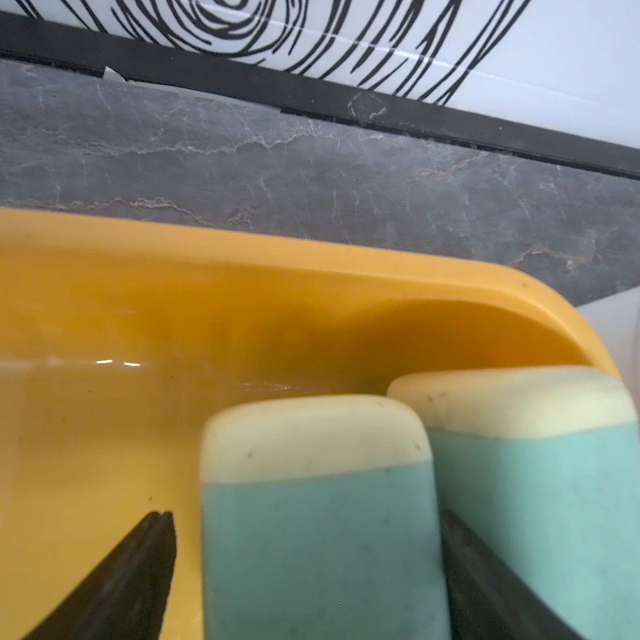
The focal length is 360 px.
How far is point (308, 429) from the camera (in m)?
0.074
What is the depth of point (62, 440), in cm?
12.8
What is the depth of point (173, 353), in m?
0.136
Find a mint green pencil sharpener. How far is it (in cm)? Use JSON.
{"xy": [321, 532], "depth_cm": 7.1}
